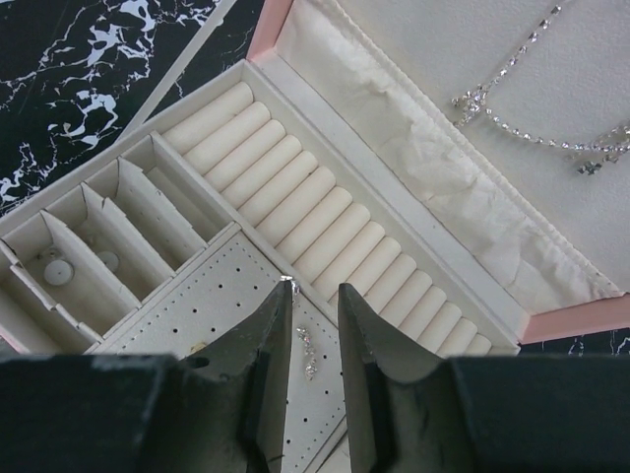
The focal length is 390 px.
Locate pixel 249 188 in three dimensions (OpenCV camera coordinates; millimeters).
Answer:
(-38, -28, 211)

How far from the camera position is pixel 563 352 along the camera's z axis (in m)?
0.332

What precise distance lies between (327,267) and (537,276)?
115 millimetres

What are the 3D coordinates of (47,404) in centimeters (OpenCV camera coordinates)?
(-2.3, 1.4, 3.2)

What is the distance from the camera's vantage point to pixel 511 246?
20.5 cm

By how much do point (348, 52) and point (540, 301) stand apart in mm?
172

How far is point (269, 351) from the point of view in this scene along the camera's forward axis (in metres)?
0.084

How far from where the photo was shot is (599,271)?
188mm

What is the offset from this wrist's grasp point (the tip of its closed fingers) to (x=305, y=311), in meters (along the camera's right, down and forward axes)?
(-0.005, 0.017, 0.047)

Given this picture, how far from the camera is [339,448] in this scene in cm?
18.0

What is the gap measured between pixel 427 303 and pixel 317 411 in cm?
8.9

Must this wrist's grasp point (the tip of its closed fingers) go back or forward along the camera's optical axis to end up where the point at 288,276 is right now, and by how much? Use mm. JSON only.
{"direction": "forward", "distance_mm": 47}

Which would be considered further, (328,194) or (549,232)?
(328,194)

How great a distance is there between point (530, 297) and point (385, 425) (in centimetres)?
20.0

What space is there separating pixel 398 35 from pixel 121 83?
7.93 inches

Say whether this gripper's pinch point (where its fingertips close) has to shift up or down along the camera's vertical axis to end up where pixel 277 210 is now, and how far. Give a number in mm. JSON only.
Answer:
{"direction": "up", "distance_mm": 36}

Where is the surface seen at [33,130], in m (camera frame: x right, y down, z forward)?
(-0.185, -0.071, 0.247)

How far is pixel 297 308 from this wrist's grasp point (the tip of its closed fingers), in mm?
49

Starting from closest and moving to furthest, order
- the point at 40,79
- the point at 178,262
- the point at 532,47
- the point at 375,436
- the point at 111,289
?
the point at 375,436, the point at 532,47, the point at 111,289, the point at 178,262, the point at 40,79

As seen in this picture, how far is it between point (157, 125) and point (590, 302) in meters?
0.240

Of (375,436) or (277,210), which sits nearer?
(375,436)

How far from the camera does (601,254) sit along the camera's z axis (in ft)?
0.599

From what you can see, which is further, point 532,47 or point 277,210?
point 277,210

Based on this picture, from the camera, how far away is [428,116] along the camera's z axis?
187mm

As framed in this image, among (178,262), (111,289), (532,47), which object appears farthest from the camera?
(178,262)

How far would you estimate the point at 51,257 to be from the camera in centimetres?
19.2

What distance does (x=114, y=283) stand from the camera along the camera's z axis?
0.562ft
